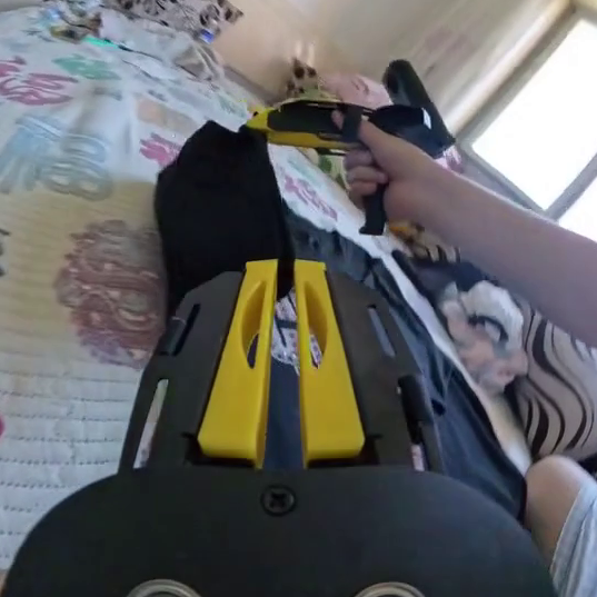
The depth of the spot at (240, 62) is 171.1 centimetres.
Straight-line distance, the spot at (61, 85) to the spot at (447, 299): 121.1 centimetres.
Of the spot at (274, 497) and the spot at (374, 62), nearest the camera position is the spot at (274, 497).
From the lens, the spot at (57, 59) is about 46.3 centimetres away.
In this image, the depth of the spot at (61, 85) is roughly 41.1 centimetres.
The range from the camera to the spot at (447, 299) is 99.9 centimetres.
From the spot at (274, 497) to the spot at (468, 169) it is 204.9 centimetres.
In camera coordinates, the spot at (468, 169) has a depth of 163.1 centimetres.
